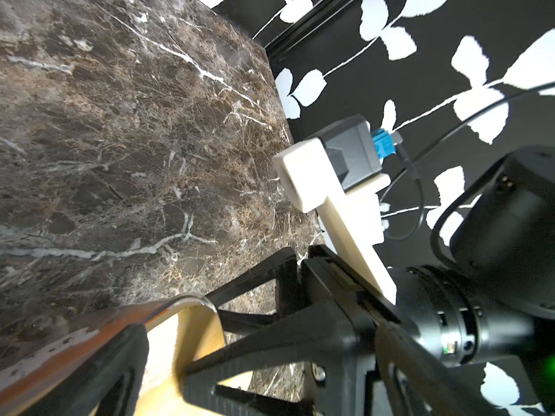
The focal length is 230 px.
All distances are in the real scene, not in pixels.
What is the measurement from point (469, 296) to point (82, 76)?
1.140 feet

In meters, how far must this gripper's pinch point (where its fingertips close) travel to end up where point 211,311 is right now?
0.05

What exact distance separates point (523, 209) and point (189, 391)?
0.17 m

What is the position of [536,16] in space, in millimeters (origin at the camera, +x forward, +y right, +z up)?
(441, 459, 319)

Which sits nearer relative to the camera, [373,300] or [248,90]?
[373,300]

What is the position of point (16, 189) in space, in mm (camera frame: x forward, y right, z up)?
(154, -188, 12)

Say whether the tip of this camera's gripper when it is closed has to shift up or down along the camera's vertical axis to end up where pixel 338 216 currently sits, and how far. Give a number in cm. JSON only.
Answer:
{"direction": "up", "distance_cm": 4.4}

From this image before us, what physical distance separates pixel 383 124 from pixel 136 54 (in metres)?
0.53

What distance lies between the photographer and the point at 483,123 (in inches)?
19.75

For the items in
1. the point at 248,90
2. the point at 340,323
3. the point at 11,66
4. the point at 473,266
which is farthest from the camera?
the point at 248,90

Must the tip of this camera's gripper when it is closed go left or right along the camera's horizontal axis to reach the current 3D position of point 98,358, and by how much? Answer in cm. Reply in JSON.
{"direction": "left", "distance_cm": 4.7}

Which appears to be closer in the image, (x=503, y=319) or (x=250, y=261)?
(x=503, y=319)

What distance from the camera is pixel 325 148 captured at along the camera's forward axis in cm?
11.5

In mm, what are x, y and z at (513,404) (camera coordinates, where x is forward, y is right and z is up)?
(574, 525, -409)

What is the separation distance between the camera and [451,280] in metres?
0.15

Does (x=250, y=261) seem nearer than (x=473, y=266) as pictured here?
No

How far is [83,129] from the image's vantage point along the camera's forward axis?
200 mm

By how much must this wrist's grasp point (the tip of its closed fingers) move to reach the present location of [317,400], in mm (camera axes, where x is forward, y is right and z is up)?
(17, 25, -36)

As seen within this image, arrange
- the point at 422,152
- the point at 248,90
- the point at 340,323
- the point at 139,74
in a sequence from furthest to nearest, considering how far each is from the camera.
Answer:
the point at 422,152 → the point at 248,90 → the point at 139,74 → the point at 340,323

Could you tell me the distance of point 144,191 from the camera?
235 mm

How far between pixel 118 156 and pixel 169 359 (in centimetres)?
19.2

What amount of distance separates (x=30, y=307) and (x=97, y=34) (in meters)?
0.25

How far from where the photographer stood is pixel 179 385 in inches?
4.52

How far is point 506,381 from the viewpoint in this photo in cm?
57.1

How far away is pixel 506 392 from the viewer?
0.57 meters

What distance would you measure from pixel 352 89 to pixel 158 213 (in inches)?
21.91

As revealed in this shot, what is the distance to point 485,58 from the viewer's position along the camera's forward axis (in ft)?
1.58
